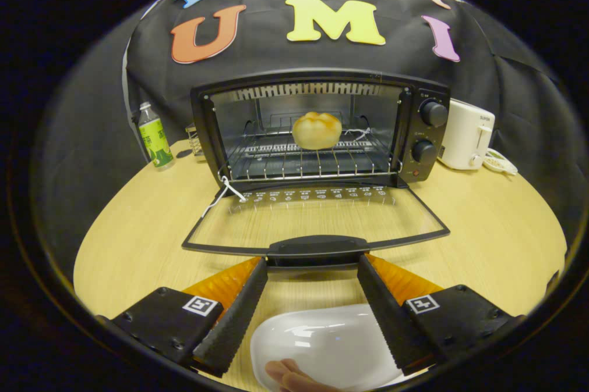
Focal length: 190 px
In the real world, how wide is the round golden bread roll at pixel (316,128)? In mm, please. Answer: The round golden bread roll at pixel (316,128): about 63 mm.
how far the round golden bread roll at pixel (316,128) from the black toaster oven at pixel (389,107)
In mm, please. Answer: Approximately 112 mm.
